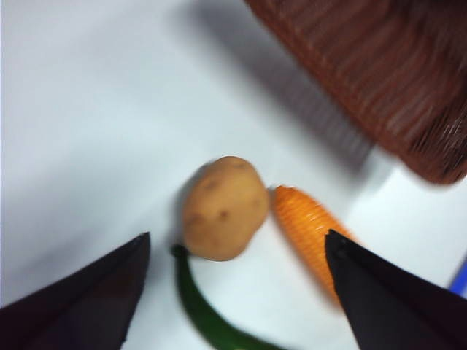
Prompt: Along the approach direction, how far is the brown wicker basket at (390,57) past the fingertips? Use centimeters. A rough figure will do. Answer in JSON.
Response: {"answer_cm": 26}

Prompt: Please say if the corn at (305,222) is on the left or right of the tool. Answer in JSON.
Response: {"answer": "right"}

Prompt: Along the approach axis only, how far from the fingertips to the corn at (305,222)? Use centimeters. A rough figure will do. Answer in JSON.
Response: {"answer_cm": 14}

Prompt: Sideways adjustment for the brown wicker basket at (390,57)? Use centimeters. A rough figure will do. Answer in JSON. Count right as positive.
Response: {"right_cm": 16}

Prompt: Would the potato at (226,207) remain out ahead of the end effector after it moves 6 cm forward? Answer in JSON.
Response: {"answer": true}

